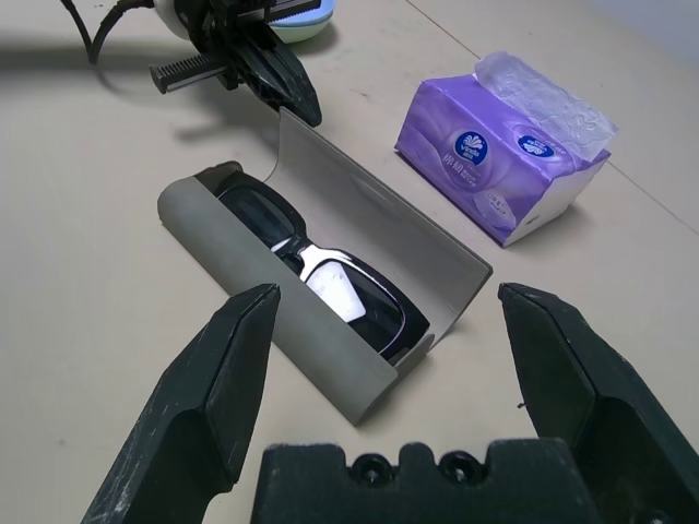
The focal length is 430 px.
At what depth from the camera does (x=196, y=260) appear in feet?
0.731

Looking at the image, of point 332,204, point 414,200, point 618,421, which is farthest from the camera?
point 414,200

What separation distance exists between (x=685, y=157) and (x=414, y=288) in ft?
1.559

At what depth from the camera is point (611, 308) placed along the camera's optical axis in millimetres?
284

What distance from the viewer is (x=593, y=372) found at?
81mm

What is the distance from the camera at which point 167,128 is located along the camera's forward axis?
11.45 inches

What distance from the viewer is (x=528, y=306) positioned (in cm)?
10.6

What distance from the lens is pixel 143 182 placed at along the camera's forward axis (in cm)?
25.0

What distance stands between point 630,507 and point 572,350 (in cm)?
2.8

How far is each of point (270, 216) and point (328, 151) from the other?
5.1cm

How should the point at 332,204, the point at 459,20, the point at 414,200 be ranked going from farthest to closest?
the point at 459,20, the point at 414,200, the point at 332,204

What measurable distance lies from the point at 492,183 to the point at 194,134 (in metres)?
0.204

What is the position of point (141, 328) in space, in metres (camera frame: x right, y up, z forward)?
(-0.089, -0.029, 0.190)

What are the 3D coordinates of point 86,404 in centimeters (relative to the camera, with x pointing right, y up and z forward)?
(-9.8, -5.4, 16.3)

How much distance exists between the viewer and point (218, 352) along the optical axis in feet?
0.291

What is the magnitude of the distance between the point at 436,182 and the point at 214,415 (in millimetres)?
274

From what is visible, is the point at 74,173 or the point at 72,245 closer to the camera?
the point at 72,245

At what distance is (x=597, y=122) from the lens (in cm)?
27.2

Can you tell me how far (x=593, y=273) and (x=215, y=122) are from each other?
293 millimetres

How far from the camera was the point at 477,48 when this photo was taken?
0.587 metres

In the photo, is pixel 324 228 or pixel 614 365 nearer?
pixel 614 365

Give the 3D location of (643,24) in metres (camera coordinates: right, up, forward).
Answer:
(0.733, 0.582, 1.039)

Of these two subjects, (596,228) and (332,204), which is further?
(596,228)
